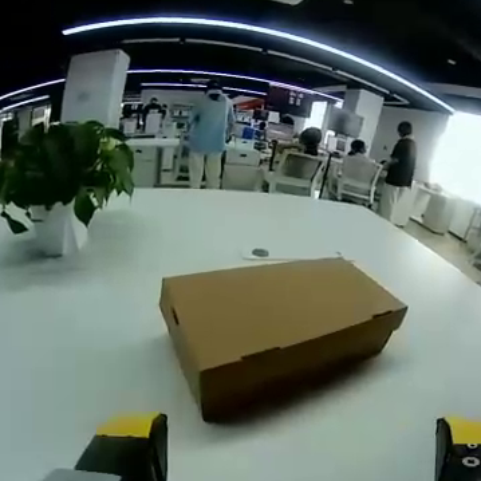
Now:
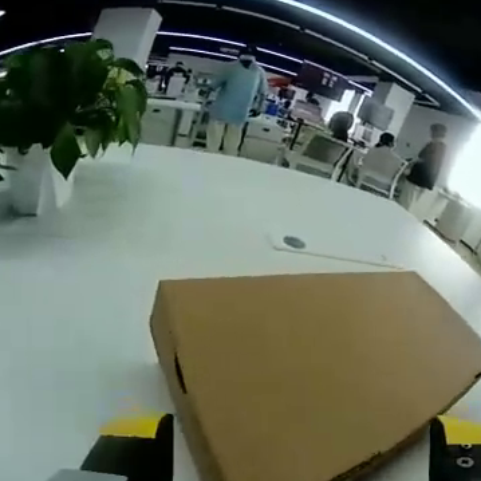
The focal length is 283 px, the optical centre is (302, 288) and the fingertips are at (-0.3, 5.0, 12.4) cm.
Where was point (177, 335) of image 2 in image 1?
[177, 306]
